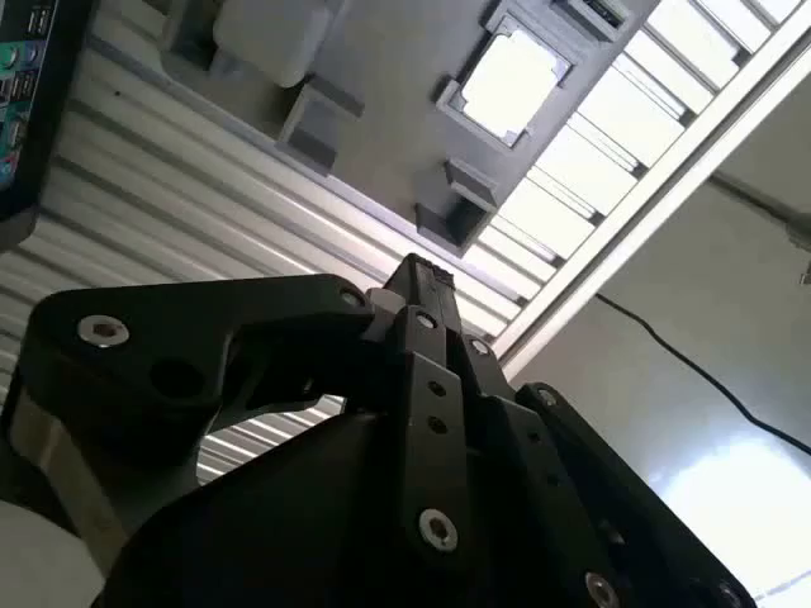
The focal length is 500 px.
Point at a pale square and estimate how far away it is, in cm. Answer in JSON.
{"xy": [506, 81], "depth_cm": 27.6}
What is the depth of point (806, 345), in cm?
58.8
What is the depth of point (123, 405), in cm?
6.5
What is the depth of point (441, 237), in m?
0.30
